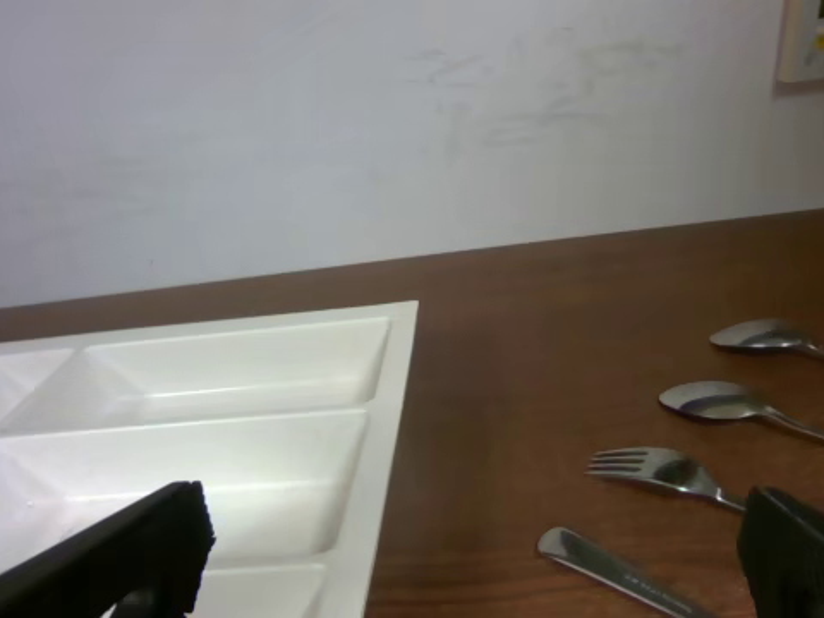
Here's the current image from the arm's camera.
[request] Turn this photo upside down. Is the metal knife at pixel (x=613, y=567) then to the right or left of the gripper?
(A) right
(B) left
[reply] (B) left
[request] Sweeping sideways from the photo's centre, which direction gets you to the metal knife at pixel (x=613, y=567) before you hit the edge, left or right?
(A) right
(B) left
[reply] (A) right
